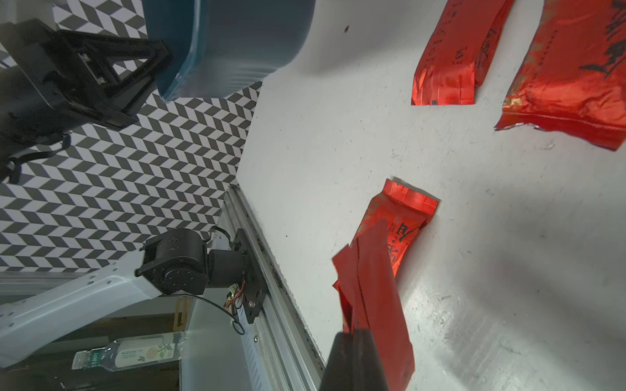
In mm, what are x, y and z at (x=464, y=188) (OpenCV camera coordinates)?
(101, -4, 150)

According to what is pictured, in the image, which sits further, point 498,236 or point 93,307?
point 93,307

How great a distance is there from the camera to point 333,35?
327mm

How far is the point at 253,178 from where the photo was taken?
48.7 centimetres

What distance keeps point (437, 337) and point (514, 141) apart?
12.3 centimetres

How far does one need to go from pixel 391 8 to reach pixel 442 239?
22.2cm

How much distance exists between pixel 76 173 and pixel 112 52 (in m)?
0.428

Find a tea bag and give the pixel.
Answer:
(374, 294)

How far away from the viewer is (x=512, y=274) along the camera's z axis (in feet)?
0.402

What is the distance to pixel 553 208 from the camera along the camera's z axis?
0.373 ft

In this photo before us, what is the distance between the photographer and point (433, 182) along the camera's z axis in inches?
6.65

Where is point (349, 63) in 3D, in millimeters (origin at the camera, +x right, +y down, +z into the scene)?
(45, -145, 282)

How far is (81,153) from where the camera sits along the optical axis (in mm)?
544

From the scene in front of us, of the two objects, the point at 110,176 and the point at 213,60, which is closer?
the point at 213,60

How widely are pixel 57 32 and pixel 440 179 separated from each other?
35.0 centimetres

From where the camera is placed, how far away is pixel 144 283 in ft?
1.182

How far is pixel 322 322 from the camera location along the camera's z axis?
0.792ft

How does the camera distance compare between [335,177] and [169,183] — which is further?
[169,183]
